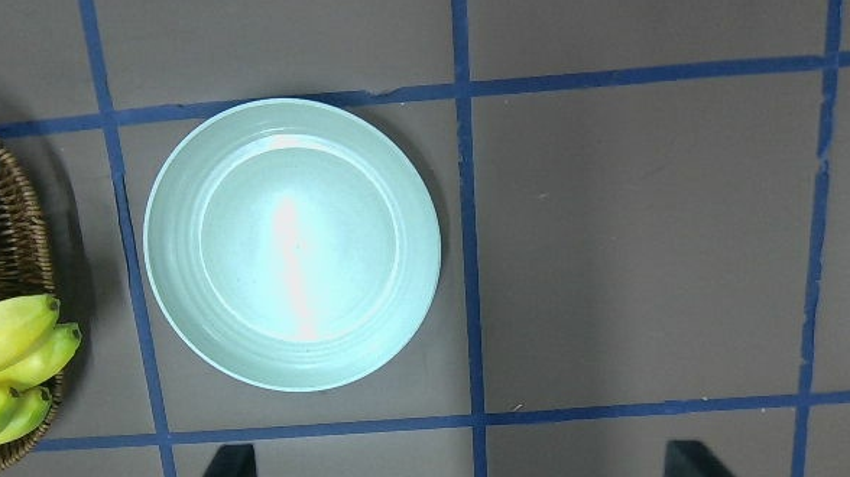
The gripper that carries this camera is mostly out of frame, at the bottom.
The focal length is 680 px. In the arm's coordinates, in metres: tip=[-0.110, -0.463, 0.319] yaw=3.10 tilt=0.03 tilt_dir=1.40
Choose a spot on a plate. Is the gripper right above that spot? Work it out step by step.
Plate: pixel (294, 233)
Going straight down, the gripper lands at: (439, 247)
Gap right in the image ~ -0.098 m
Gap up in the image ~ 0.010 m
Image right, in the arm's axes = (cos(yaw), sin(yaw)) = (cos(3.10), sin(3.10)) = (-0.999, 0.042)
Image up, in the arm's axes = (-sin(yaw), cos(yaw)) = (-0.042, -0.999)
Move = gap right * image right + gap up * image up = -0.098 * (-0.999, 0.042) + 0.010 * (-0.042, -0.999) = (0.097, -0.014) m
New position = tip + move = (-0.110, -0.463) + (0.097, -0.014) = (-0.013, -0.477) m
Distance to move = sqrt(0.097**2 + (-0.014)**2) = 0.098 m
Lined up (within 0.02 m)? 0.098 >= 0.02, so no
